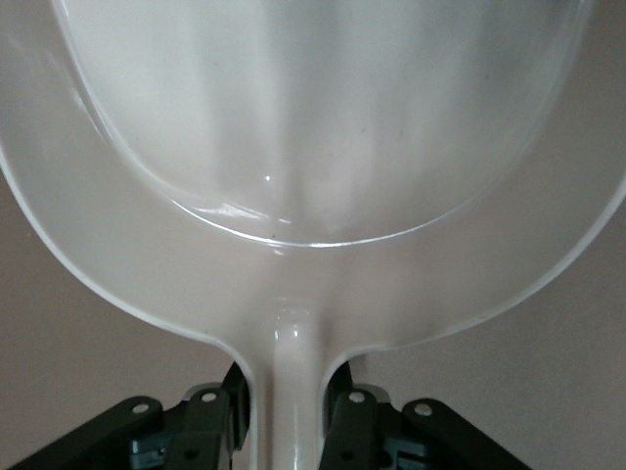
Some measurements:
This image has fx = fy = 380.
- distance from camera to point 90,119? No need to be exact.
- Around 162 mm.
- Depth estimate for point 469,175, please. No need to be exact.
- 165 mm or so.
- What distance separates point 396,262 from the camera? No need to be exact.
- About 167 mm from the camera.
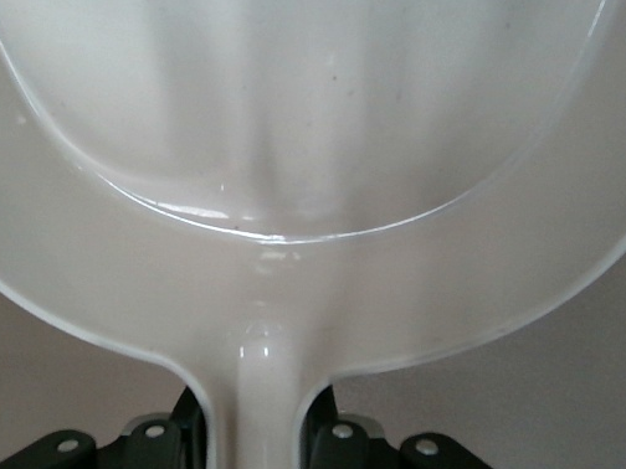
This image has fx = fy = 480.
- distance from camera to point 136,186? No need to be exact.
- Around 181 mm.
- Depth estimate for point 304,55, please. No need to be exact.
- 163 mm or so.
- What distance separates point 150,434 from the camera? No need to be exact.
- About 115 mm from the camera.
